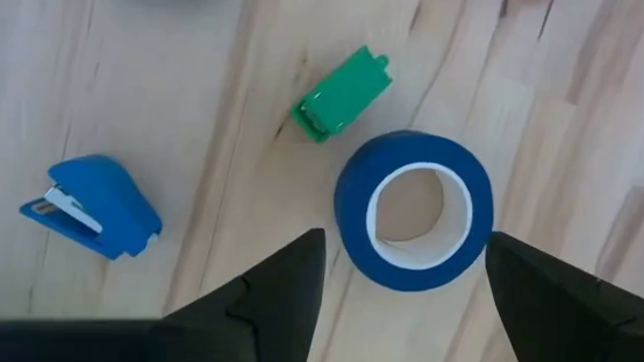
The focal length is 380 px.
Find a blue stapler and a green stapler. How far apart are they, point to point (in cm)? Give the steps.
Blue stapler: at (91, 208), depth ~ 12.5 cm
Green stapler: at (341, 92), depth ~ 12.9 cm
Gap in the image plane ~ 9.2 cm
Depth gap = 12.9 - 12.5 = 0.4 cm
Total distance = sqrt(gap in the image plane**2 + depth gap**2) = sqrt(9.2**2 + 0.4**2) = 9.2 cm
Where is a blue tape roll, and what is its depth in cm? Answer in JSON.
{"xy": [413, 208], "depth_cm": 16.4}
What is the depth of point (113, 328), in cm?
3.5
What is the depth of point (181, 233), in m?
0.146
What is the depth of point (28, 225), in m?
0.135
